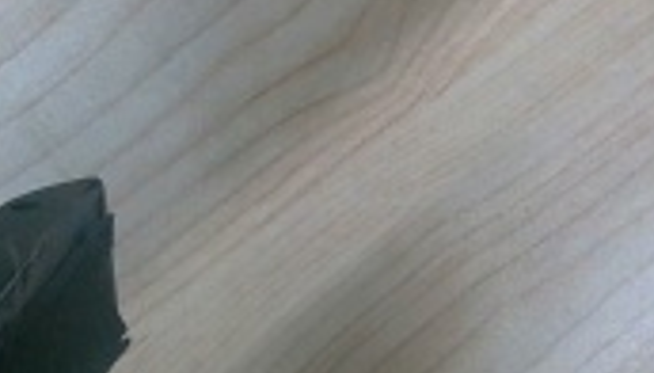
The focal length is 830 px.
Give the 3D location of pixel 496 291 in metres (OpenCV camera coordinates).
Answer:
(0.031, 0.019, 0.150)

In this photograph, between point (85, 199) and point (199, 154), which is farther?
point (199, 154)

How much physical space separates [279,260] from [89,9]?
0.058 metres

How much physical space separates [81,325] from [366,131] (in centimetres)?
7.3

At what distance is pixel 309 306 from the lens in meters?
0.149

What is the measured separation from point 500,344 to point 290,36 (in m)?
0.069

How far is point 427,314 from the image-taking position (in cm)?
14.9

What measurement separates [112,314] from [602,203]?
93 millimetres

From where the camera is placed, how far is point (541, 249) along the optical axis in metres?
0.152

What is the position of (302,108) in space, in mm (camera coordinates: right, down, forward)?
(-5, -14, 155)

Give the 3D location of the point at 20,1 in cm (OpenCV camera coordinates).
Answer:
(-5.6, -3.4, 15.6)

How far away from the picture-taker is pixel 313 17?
0.157 meters

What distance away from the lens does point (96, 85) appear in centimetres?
15.4

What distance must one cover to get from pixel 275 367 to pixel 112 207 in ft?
0.136

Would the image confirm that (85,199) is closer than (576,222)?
Yes

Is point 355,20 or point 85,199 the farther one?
point 355,20

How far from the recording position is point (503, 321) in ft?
0.490

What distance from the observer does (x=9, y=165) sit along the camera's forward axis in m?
0.151

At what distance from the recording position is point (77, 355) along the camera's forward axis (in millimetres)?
95

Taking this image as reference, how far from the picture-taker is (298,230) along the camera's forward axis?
0.495 feet
